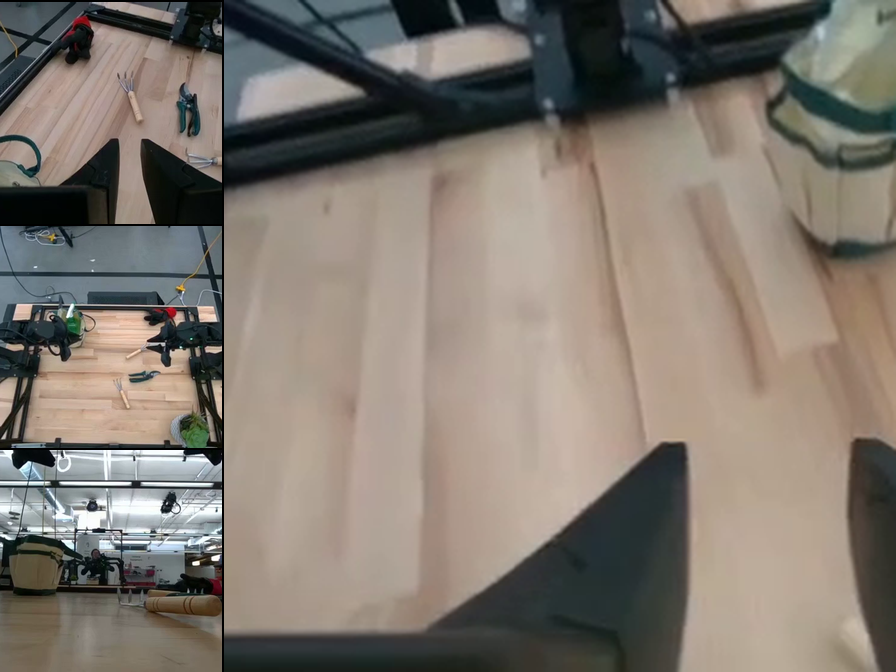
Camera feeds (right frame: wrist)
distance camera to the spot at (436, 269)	61 cm.
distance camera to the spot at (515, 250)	61 cm.
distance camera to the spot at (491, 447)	50 cm.
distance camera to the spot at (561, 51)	71 cm.
